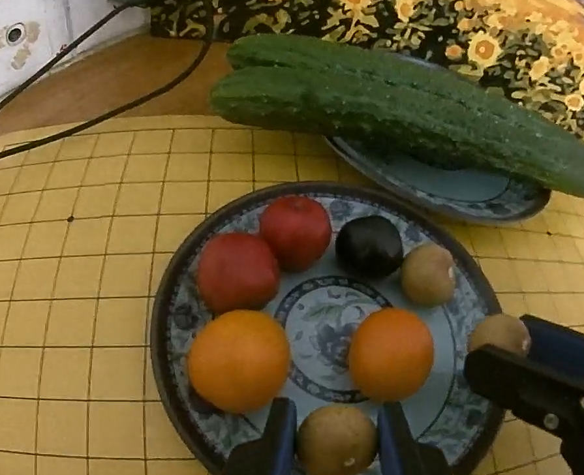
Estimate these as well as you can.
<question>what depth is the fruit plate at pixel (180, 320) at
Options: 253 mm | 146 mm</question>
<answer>146 mm</answer>
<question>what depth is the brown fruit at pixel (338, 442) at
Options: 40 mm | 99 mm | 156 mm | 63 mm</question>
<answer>99 mm</answer>
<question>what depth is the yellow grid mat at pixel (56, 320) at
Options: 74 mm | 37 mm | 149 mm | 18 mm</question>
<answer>149 mm</answer>
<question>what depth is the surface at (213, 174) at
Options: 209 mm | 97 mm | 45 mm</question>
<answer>209 mm</answer>
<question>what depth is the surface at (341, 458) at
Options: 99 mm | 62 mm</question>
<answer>99 mm</answer>
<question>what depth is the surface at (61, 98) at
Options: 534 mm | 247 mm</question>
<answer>247 mm</answer>
